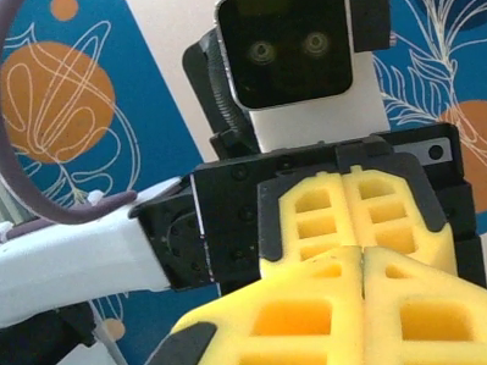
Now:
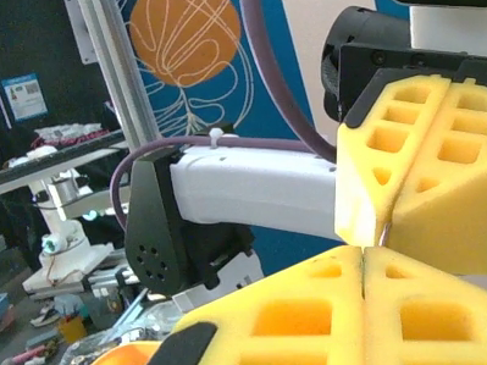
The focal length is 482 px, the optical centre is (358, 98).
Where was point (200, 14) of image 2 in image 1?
[68, 82]
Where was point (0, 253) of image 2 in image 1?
out of view
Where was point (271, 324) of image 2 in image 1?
on the gripper
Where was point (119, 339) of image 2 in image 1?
out of view
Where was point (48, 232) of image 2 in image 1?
out of view
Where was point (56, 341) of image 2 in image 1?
out of view
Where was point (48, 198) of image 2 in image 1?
out of view
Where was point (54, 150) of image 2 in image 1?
out of view
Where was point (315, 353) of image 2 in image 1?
on the gripper
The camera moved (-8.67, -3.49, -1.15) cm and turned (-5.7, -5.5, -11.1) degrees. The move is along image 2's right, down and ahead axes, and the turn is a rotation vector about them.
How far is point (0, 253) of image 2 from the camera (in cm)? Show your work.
In image 1: out of view, so can't triangulate
Depth by eye ≈ 323.6 cm
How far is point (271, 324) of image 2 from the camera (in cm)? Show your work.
In image 1: it moves with the camera, so can't triangulate
Depth by eye ≈ 7.0 cm
